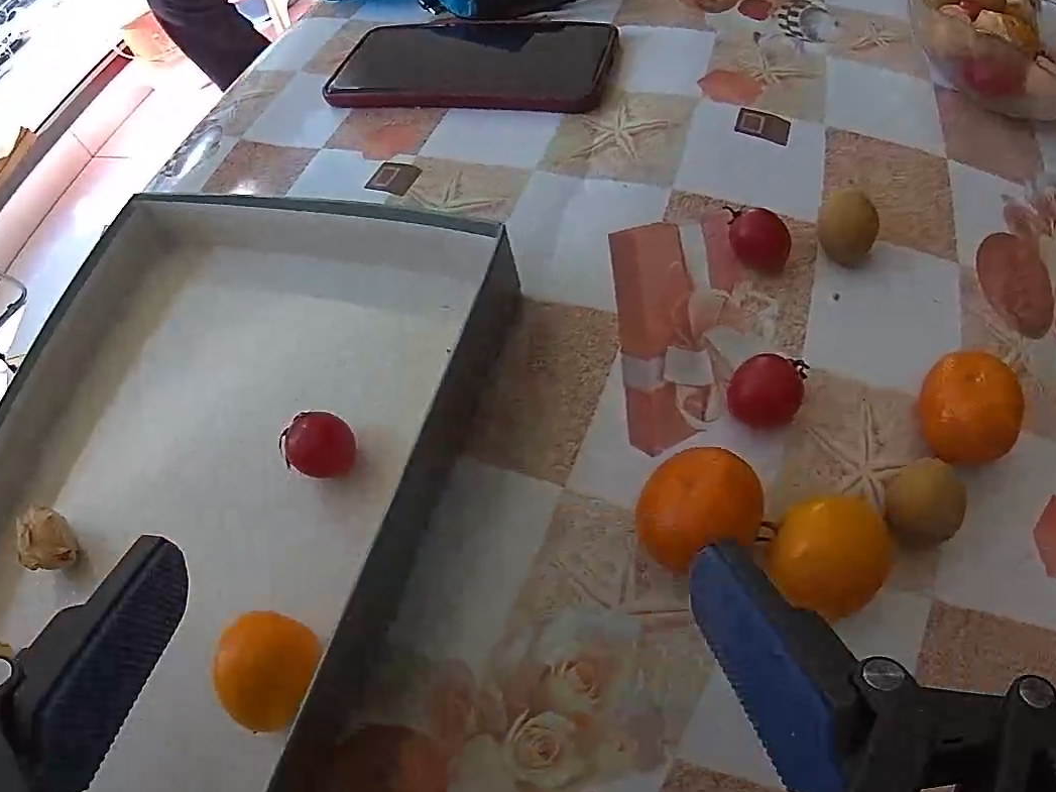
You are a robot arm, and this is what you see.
Estimate the camera's range to the red fruit at (x=758, y=236). I need it in mm.

196 mm.

For the small red tomato at (x=316, y=446) and the phone, which is farther from the camera?

The phone, it's more distant.

Looking at the small red tomato at (x=316, y=446), how wide is it? I need it in mm.

My estimate is 25 mm.

